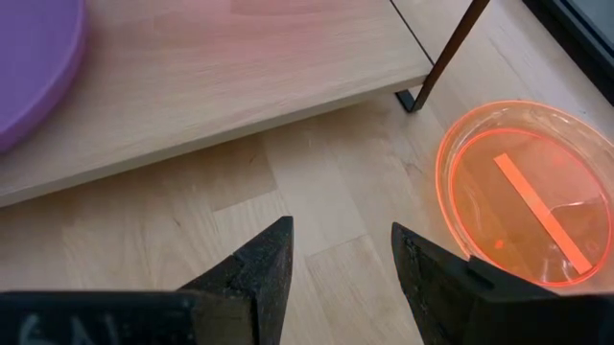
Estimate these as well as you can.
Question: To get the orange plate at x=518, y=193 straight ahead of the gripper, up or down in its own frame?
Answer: down

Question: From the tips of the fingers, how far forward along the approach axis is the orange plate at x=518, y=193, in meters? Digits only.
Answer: 0.111

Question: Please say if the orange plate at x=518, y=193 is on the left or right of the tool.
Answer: right

